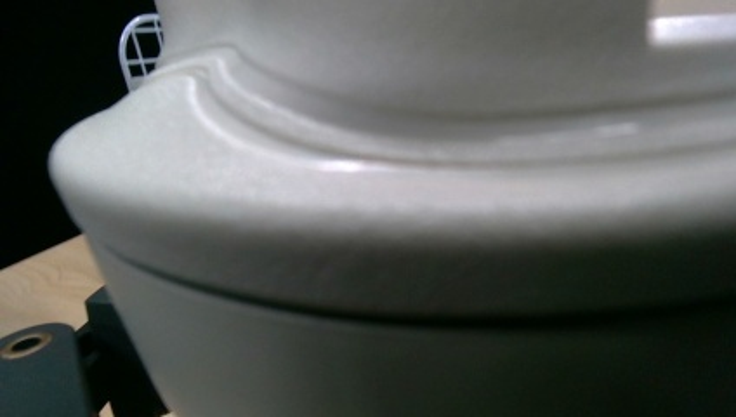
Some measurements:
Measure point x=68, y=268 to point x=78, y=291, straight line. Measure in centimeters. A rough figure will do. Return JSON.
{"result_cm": 7}
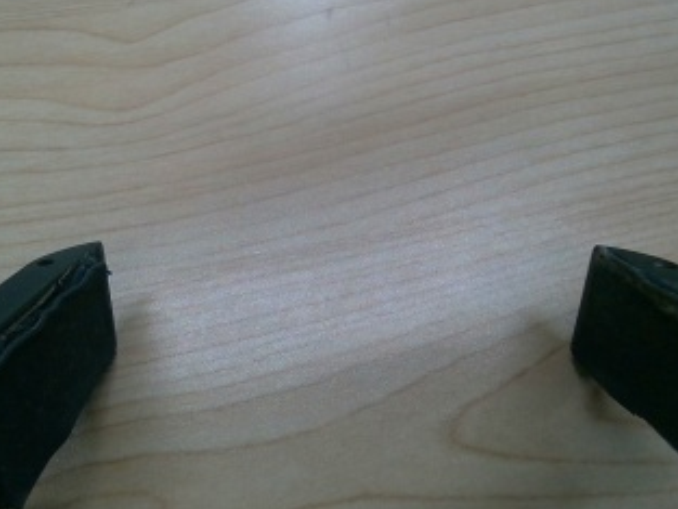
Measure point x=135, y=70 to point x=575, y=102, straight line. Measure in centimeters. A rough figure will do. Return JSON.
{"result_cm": 14}
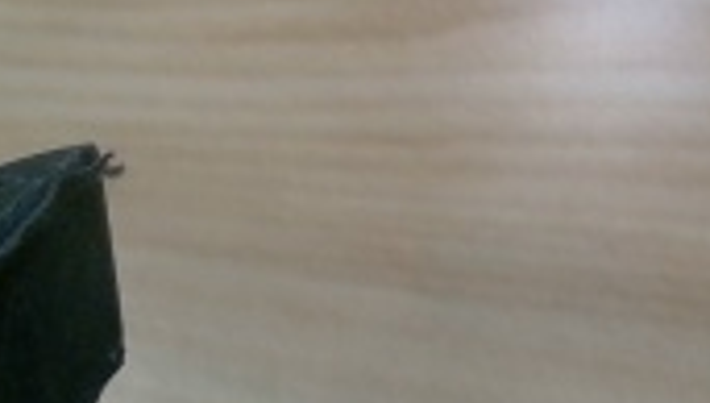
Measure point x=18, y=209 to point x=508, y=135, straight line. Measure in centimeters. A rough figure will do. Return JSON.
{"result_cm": 11}
